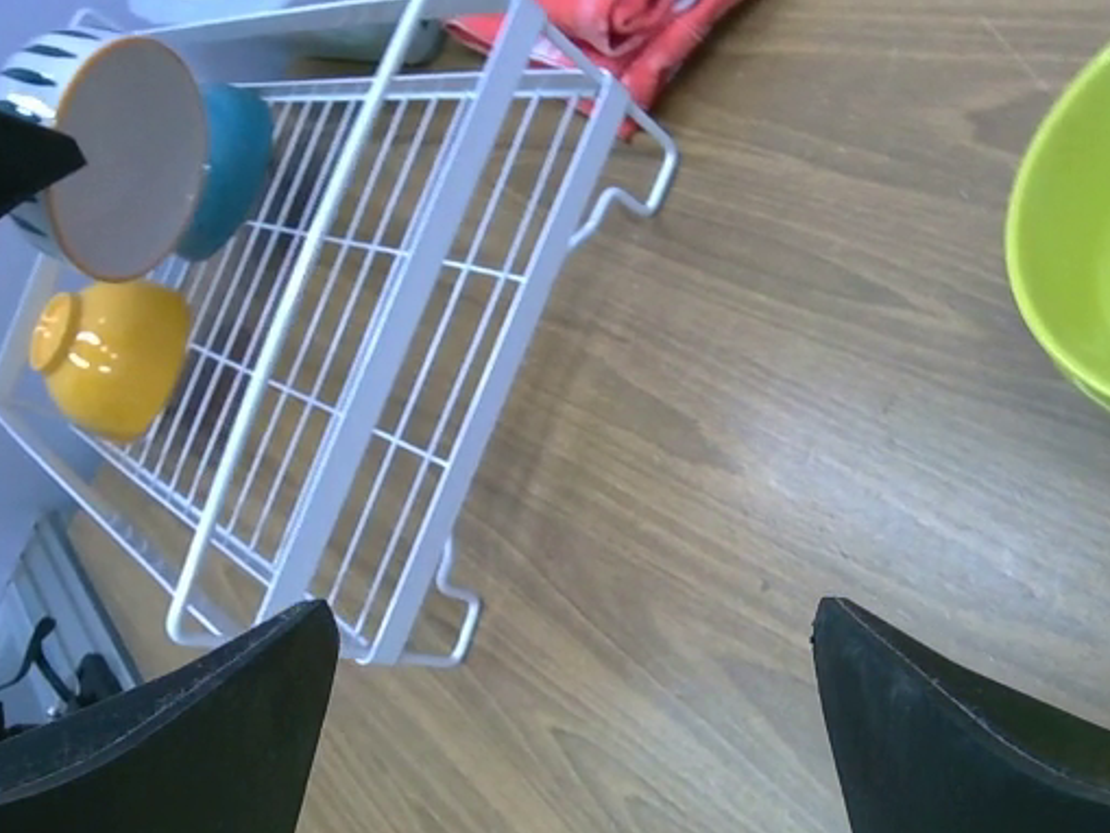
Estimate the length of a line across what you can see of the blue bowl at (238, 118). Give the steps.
True size ≈ 10.0 cm
Opposite edges: (217, 249), (242, 90)
Apparent size = √((242 - 217)² + (249 - 90)²) = 161 px
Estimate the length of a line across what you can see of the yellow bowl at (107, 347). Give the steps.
True size ≈ 9.5 cm
Opposite edges: (34, 325), (177, 378)
Apparent size = √((177 - 34)² + (378 - 325)²) = 153 px
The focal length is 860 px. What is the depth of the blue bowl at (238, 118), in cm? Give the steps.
Depth = focal length · true size / apparent size = 860 · 10.0 / 161 = 53.4 cm
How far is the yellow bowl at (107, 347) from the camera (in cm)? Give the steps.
Depth = focal length · true size / apparent size = 860 · 9.5 / 153 = 53.4 cm
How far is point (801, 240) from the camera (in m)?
0.34
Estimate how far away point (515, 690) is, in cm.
37.0
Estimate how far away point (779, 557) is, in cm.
31.0
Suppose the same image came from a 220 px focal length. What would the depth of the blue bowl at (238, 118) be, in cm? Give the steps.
Depth = focal length · true size / apparent size = 220 · 10.0 / 161 = 13.7 cm
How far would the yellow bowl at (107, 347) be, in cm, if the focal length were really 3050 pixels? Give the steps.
Depth = focal length · true size / apparent size = 3050 · 9.5 / 153 = 189.4 cm
